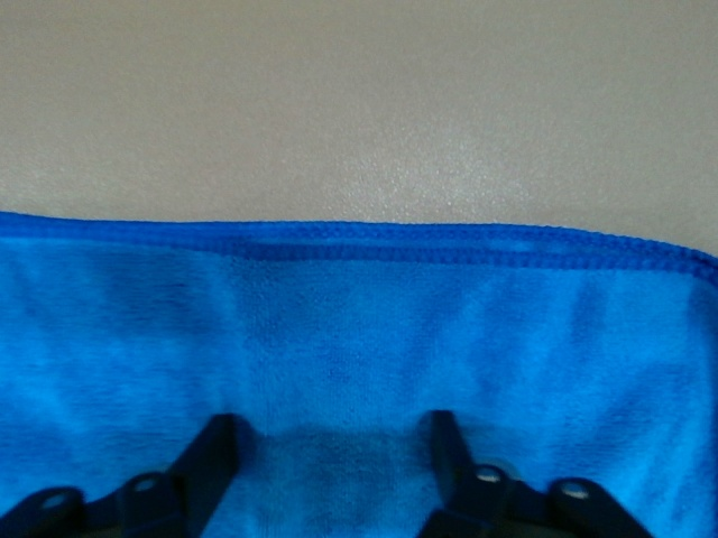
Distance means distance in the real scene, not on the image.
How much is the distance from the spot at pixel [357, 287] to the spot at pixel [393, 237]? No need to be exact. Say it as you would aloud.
two centimetres

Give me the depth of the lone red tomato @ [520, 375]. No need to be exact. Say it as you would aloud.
not in view

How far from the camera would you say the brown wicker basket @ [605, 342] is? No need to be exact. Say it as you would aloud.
no brown wicker basket visible

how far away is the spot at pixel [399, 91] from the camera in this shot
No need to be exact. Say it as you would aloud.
fourteen centimetres

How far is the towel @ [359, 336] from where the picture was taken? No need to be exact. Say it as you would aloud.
fourteen centimetres

